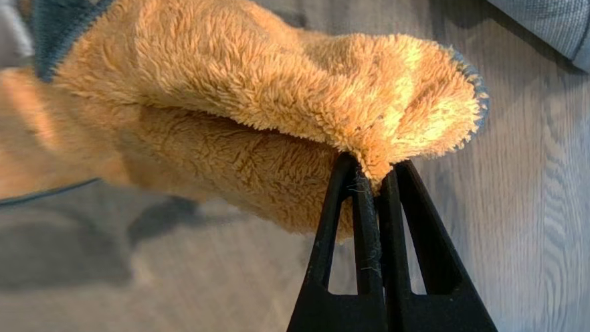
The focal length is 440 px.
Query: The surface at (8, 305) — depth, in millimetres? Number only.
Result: 265
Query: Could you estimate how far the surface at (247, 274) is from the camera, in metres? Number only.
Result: 0.326
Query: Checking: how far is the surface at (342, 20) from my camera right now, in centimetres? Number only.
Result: 29.4
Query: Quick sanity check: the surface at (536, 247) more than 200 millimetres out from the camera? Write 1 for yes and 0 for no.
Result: 1
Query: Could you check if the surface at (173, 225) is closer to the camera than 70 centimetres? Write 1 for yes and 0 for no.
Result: 1
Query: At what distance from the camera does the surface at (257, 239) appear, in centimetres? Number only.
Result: 32.1
